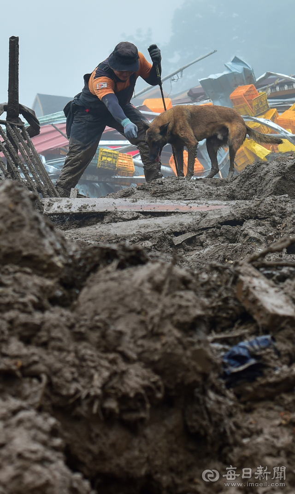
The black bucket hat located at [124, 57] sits 4.9 m from the camera.
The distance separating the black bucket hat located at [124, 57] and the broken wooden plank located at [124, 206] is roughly 1.5 m.
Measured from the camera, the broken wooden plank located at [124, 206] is 4.1 m away.
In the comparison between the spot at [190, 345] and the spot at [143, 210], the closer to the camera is the spot at [190, 345].
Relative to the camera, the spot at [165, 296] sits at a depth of 2.3 m.
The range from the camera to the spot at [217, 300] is 2.5 m.
